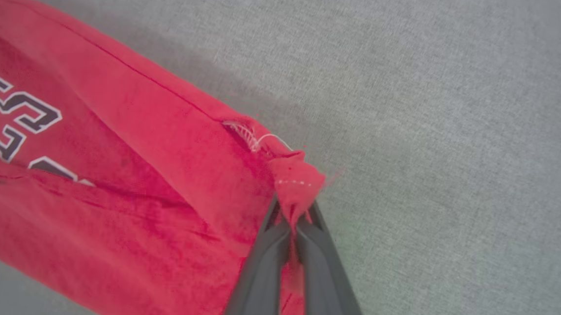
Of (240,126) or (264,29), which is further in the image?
(264,29)

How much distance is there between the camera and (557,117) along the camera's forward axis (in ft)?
0.560

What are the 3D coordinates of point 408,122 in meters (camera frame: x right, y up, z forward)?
(0.091, 0.025, 0.168)

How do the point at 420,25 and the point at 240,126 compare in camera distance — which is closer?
the point at 240,126

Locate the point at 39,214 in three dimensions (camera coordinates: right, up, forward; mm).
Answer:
(-165, -39, 164)

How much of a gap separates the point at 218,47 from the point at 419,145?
0.162 meters

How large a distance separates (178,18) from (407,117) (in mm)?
186

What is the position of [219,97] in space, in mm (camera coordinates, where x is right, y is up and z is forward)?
(-43, 43, 173)

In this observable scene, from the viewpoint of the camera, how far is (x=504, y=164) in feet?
0.546

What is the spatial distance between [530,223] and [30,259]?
35.5 cm

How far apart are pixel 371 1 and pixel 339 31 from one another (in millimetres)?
37

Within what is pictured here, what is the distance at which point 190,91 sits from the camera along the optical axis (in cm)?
14.8

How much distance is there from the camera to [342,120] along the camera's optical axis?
0.169 meters

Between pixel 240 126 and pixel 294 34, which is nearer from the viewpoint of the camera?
pixel 240 126

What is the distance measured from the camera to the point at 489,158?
16.7 cm

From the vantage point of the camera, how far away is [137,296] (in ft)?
0.530

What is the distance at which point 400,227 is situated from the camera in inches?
6.48

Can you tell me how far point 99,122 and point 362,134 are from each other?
7.19 inches

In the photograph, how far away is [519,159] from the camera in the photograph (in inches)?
6.57

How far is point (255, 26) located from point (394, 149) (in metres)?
0.135

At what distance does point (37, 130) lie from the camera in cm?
16.9
